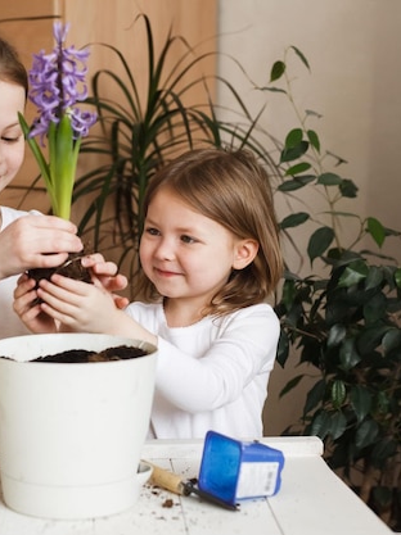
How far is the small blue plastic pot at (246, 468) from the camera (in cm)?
94.3
